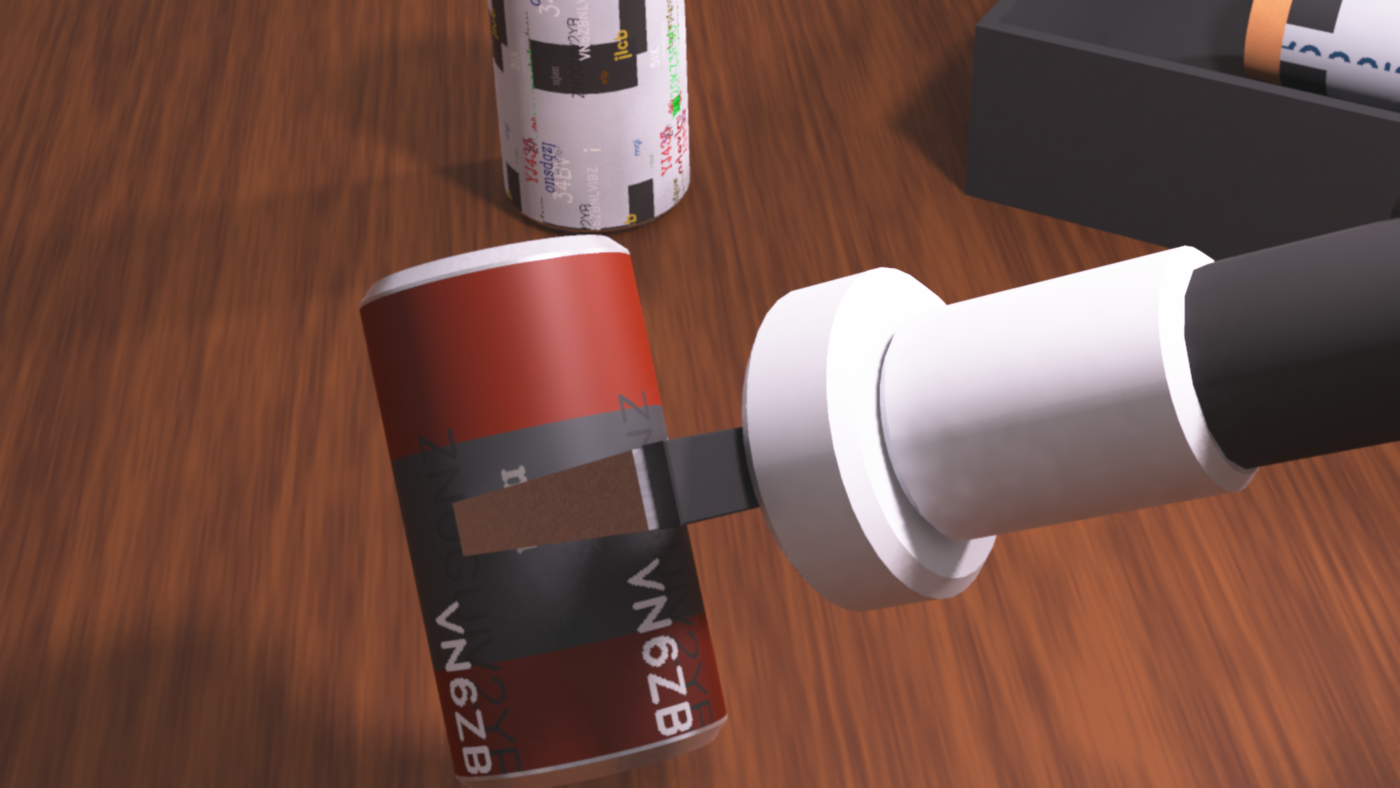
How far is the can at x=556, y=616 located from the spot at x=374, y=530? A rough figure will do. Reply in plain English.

Close to 23 centimetres.

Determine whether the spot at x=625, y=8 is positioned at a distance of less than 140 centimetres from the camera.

Yes

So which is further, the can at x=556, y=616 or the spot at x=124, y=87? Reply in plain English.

That's the spot at x=124, y=87.

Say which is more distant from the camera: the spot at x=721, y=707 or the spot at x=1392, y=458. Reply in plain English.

The farther one is the spot at x=1392, y=458.

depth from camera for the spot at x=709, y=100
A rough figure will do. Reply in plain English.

92 centimetres.

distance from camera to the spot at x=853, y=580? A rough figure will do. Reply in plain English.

Close to 44 centimetres.

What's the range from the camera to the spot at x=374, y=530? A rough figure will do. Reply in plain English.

I'd estimate 70 centimetres.

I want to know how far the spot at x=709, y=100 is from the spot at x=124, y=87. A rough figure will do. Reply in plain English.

Straight line: 26 centimetres.

